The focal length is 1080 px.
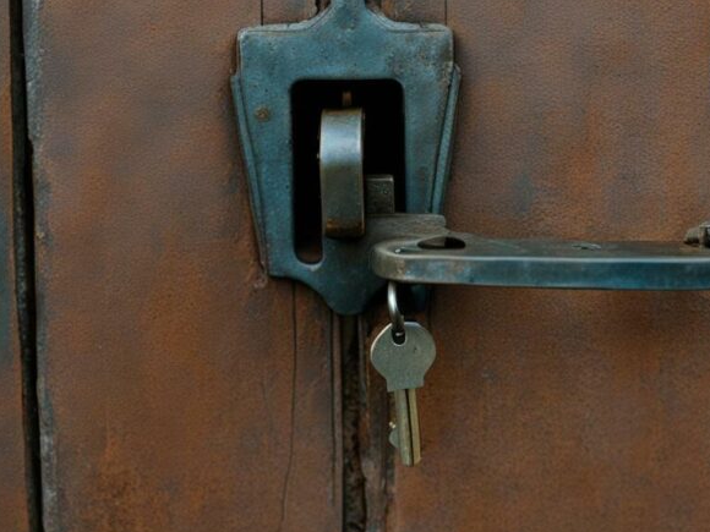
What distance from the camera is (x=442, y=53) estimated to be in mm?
594

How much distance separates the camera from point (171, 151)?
61 centimetres

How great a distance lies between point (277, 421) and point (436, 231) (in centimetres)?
15

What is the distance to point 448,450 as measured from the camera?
630 mm

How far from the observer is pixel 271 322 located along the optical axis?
2.05 ft

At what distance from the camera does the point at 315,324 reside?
0.62 metres

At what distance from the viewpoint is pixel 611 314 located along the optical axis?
2.04 feet

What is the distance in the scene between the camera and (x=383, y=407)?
0.63m

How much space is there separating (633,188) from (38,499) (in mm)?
395

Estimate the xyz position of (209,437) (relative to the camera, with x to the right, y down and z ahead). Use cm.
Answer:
(-8, 10, 64)

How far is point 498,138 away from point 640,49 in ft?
0.31

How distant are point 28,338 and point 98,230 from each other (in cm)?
8

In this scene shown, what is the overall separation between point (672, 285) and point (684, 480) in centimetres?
16

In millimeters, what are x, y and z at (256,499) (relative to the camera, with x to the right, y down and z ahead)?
(-58, 138, 640)

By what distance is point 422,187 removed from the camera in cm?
60

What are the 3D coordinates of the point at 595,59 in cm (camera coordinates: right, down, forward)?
(14, -12, 60)

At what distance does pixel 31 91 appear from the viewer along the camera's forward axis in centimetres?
62

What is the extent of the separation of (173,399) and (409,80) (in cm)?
23
